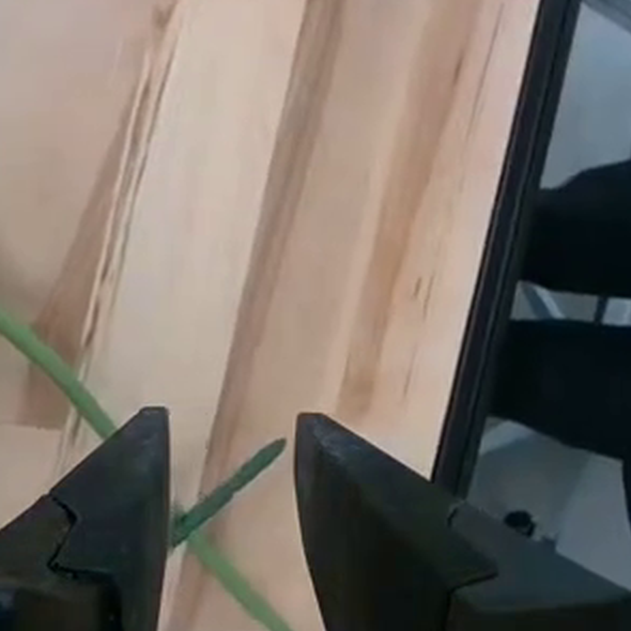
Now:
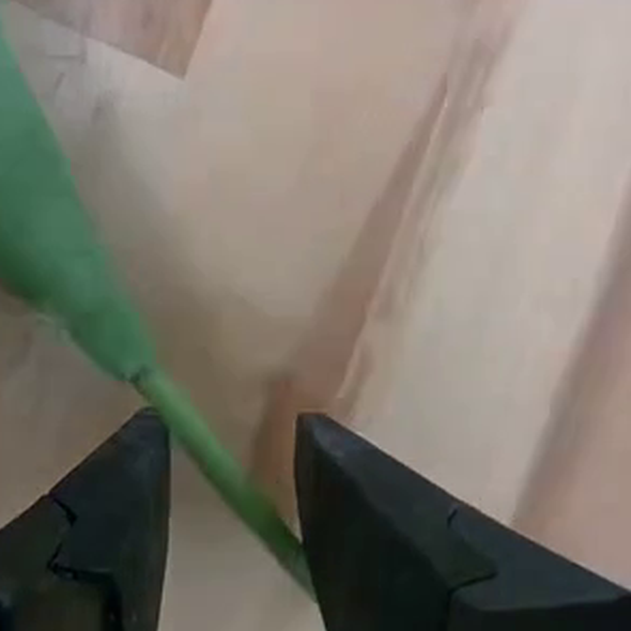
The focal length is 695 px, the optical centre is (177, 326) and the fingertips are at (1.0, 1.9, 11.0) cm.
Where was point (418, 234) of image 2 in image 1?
[122, 220]
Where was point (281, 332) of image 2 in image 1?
[36, 294]
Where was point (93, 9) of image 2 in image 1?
out of view
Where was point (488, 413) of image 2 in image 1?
[190, 334]
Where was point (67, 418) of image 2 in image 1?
out of view
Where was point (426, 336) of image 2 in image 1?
[136, 288]
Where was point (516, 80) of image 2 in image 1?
[176, 107]
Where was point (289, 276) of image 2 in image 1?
[41, 248]
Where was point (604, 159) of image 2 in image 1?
[246, 154]
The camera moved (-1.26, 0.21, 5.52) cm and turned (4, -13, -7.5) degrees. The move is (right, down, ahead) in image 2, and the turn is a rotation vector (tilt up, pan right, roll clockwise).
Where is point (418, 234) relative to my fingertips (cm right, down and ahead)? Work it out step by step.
In image 1: (122, 220)
Lens distortion: small
Without the rotation = (122, 220) rotated by (-4, 13, 7.5) degrees = (291, 273)
Disparity in x = 291 − 418 = -127 px
Pixels from centre = 291 − 177 = 114 px
Depth = (focal length × move right − pixels from centre × move ahead) ÷ disparity = (695 × (-1.26) − 114 × 5.52) ÷ (-127) = (-875.7 − 629.28) ÷ (-127) = -1504.98 ÷ (-127) = 11.9 cm
Right of the camera = (x − centre x) × depth ÷ focal length = (418 − 177) × 11.9 ÷ 695 = 4.1 cm
Down from the camera = (y − centre y) × depth ÷ focal length = (234 − 326) × 11.9 ÷ 695 = -1.6 cm
From the fingertips = (right, down, depth) − fingertips = (4.1, -1.6, 11.9) − (1.0, 1.9, 11.0) = (3.1, -3.5, 0.9) cm
Would the fingertips close on that exact spot? no
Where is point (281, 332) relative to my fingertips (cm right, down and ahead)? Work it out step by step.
In image 1: (36, 294)
Lens distortion: small
Without the rotation = (36, 294) rotated by (-4, 13, 7.5) degrees = (197, 335)
Disparity in x = 197 − 281 = -84 px
Pixels from centre = 197 − 177 = 20 px
Depth = (focal length × move right − pixels from centre × move ahead) ÷ disparity = (695 × (-1.26) − 20 × 5.52) ÷ (-84) = (-875.7 − 110.4) ÷ (-84) = -986.1 ÷ (-84) = 11.7 cm
Right of the camera = (x − centre x) × depth ÷ focal length = (281 − 177) × 11.7 ÷ 695 = 1.8 cm
Down from the camera = (y − centre y) × depth ÷ focal length = (332 − 326) × 11.7 ÷ 695 = 0.1 cm
From the fingertips = (right, down, depth) − fingertips = (1.8, 0.1, 11.7) − (1.0, 1.9, 11.0) = (0.8, -1.8, 0.7) cm
Would the fingertips close on that exact spot? maybe
